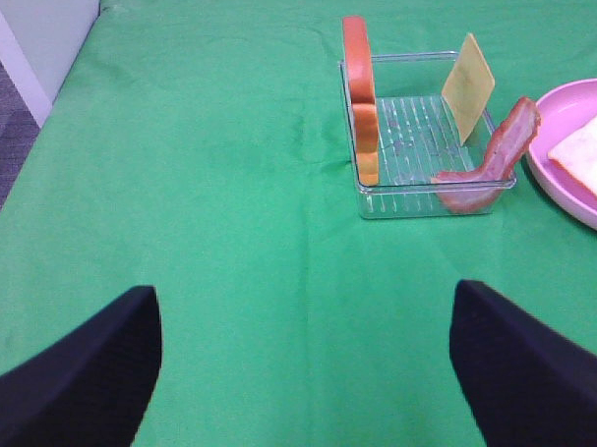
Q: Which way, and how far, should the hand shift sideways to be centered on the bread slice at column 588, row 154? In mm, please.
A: 266 mm right, roughly.
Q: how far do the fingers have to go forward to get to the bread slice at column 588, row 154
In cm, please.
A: It's 32.6 cm.
